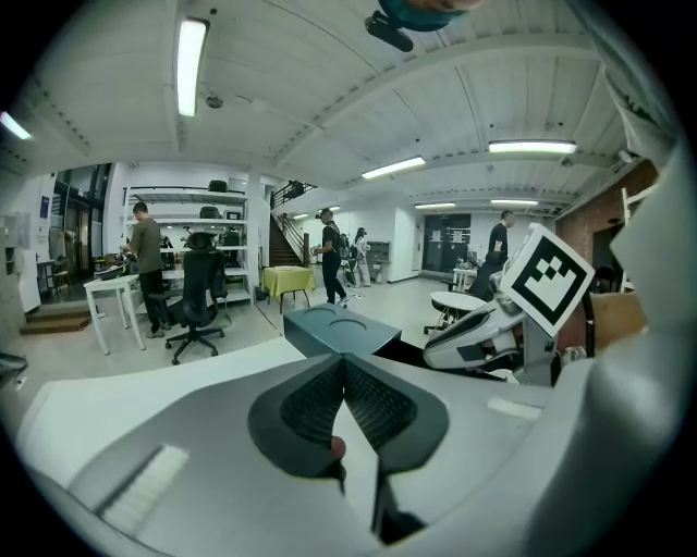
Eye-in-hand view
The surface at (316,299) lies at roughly 316.3cm from the camera.
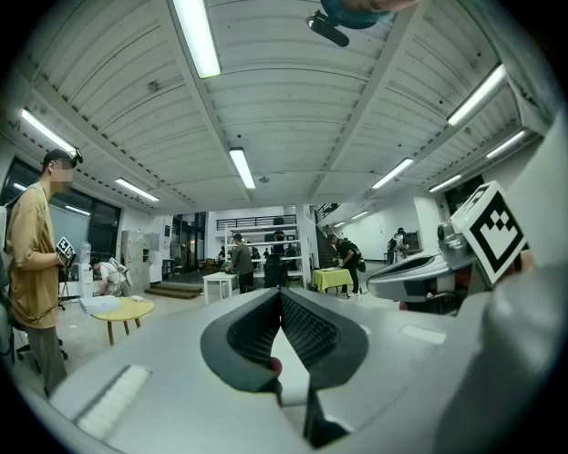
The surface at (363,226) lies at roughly 574.0cm from the camera.
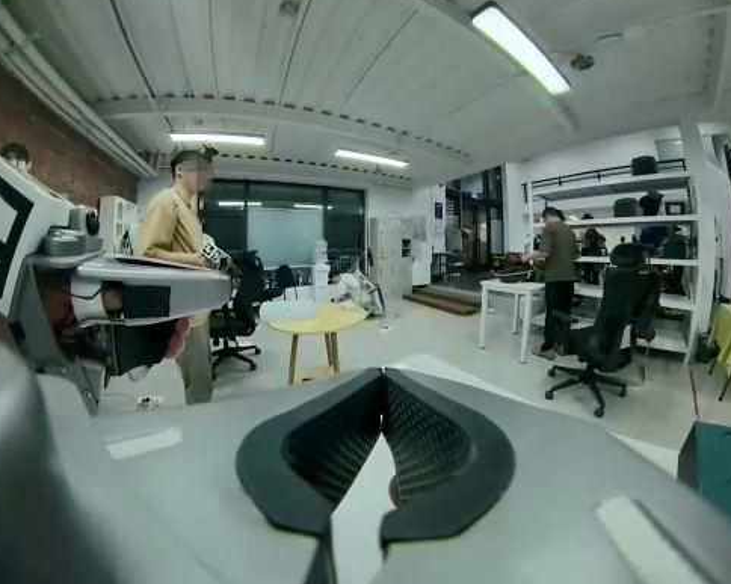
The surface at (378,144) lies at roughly 333.6cm from the camera.
